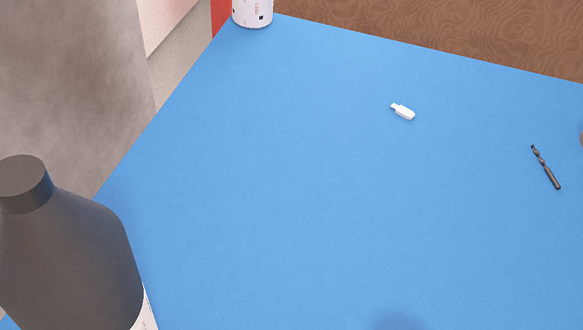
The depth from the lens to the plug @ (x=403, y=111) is 30.7 inches.
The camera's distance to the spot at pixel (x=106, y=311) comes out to 12.2 inches.
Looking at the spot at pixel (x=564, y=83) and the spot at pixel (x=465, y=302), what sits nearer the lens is the spot at pixel (x=465, y=302).
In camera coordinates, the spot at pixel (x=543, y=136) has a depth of 30.8 inches.
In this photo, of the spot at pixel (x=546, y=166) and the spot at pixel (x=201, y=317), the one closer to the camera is the spot at pixel (x=201, y=317).
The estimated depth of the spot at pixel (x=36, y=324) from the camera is 11.3 inches.
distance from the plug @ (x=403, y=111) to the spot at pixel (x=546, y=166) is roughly 9.4 inches
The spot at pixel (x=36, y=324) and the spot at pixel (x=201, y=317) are 9.9 inches apart.
